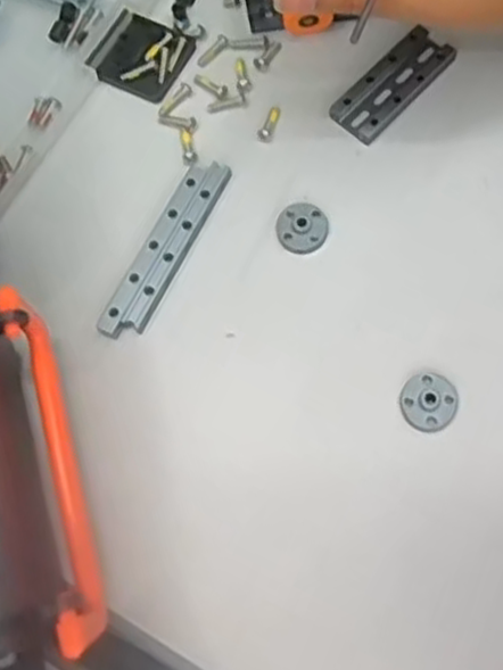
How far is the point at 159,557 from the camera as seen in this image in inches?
12.10

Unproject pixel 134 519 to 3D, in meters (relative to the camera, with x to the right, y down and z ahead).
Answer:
(-0.041, 0.066, 0.312)

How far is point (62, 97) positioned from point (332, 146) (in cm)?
12.6

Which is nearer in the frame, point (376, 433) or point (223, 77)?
point (376, 433)

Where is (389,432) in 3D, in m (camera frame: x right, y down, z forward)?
(0.055, 0.037, 0.313)

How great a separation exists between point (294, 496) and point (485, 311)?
0.107 metres

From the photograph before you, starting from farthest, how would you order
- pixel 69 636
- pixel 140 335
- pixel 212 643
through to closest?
1. pixel 140 335
2. pixel 212 643
3. pixel 69 636

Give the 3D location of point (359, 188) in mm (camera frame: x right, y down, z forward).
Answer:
(47, -64, 338)

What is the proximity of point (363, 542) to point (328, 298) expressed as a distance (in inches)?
3.70

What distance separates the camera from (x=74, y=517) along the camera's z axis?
295 millimetres

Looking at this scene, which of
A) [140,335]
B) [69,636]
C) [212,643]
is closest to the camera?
[69,636]

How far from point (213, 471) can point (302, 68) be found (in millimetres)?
184

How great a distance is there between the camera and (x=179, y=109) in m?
0.354

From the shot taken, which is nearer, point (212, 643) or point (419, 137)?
point (212, 643)

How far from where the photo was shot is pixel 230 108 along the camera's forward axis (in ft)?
1.158

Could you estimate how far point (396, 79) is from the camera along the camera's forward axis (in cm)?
35.0

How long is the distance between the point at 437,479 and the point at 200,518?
3.57 inches

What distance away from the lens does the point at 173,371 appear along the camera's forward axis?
326 millimetres

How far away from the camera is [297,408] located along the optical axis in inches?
12.56

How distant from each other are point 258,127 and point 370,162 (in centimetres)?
5.3

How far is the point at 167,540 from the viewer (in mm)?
310

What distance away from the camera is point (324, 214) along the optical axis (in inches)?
13.15
